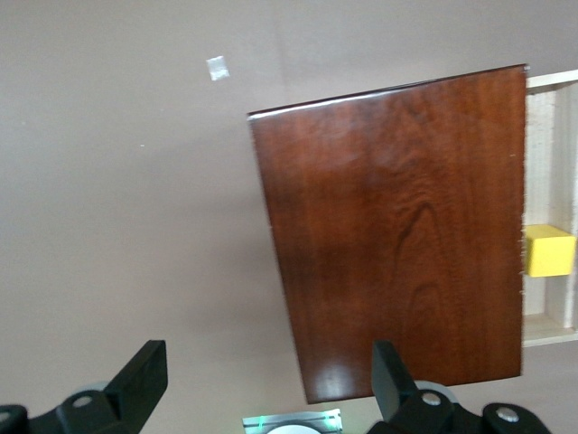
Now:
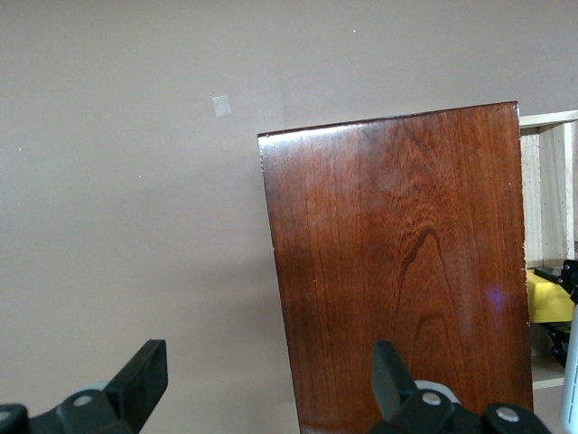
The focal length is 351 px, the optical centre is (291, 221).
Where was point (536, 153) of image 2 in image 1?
[550, 112]
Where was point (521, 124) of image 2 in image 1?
[532, 86]
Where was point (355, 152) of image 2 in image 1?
[349, 128]
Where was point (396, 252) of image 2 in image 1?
[392, 227]
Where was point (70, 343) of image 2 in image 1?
[96, 303]
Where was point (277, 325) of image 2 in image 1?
hidden
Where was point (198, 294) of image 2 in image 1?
[208, 257]
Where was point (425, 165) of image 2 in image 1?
[423, 138]
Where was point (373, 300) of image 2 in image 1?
[369, 273]
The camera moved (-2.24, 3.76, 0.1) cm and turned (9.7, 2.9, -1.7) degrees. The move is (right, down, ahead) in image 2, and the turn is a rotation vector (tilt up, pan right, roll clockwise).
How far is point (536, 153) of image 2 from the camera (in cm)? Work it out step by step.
Same point in image 1: (550, 112)
Lens distortion: small
With the camera's turn undone = (550, 112) rotated by (-9.7, -2.9, 1.7) degrees = (517, 184)
Parallax in y = 184 − 153 = 31 px
Pixels from centre = 184 − 221 = -37 px
Depth = (focal length × move down − pixels from centre × move ahead) ÷ parallax = (351 × 3.76 − (-37) × 0.1) ÷ 31 = (1319.76 − (-3.7)) ÷ 31 = 1323.46 ÷ 31 = 42.7 cm
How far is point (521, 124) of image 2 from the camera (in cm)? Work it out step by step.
Same point in image 1: (532, 86)
Lens distortion: small
With the camera's turn undone = (532, 86) rotated by (-9.7, -2.9, 1.7) degrees = (499, 160)
Parallax in y = 160 − 124 = 36 px
Pixels from centre = 160 − 221 = -61 px
Depth = (focal length × move down − pixels from centre × move ahead) ÷ parallax = (351 × 3.76 − (-61) × 0.1) ÷ 36 = (1319.76 − (-6.1)) ÷ 36 = 1325.86 ÷ 36 = 36.8 cm
